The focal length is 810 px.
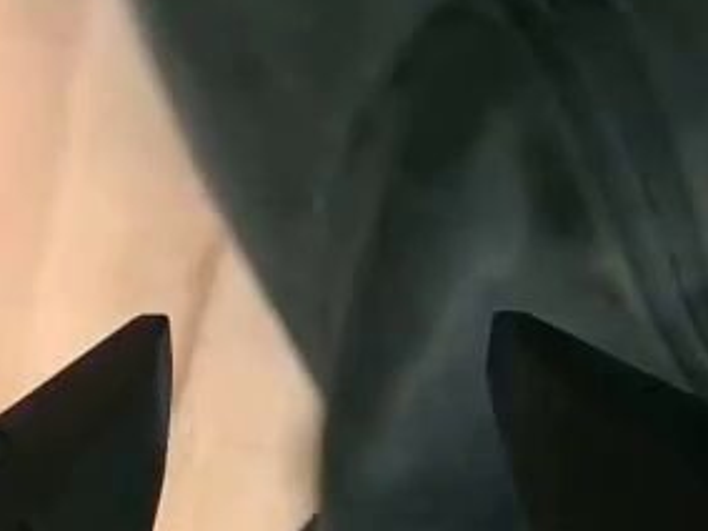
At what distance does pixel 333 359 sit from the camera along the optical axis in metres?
0.17

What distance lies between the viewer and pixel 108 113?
0.17 metres

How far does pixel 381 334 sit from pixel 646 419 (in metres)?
0.09

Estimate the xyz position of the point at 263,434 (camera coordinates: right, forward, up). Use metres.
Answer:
(-0.023, 0.200, -0.041)

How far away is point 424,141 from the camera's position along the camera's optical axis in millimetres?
151

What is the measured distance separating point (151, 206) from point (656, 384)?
0.408 feet

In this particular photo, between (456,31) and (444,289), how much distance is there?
0.05 meters

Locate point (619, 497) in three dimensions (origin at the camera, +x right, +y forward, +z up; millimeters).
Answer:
(24, 79, -21)

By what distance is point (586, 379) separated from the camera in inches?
3.39

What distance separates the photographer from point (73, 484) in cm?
6.5

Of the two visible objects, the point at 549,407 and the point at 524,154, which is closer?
the point at 549,407

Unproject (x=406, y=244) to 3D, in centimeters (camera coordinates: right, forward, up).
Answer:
(1.0, 15.7, 0.4)

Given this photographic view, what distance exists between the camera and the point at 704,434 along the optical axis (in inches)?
2.95

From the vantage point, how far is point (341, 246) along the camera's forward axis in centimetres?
16.2

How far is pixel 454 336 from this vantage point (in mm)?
161

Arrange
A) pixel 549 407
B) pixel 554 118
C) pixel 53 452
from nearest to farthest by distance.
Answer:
pixel 53 452
pixel 549 407
pixel 554 118

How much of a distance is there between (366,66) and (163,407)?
8.1 centimetres

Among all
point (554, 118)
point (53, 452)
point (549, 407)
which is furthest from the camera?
point (554, 118)

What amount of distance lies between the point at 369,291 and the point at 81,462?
9.8 centimetres

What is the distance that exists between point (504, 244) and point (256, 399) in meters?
0.07

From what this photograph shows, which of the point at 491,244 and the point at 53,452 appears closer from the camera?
the point at 53,452

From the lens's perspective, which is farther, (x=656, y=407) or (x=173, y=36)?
(x=173, y=36)

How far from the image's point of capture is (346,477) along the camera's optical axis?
0.17m
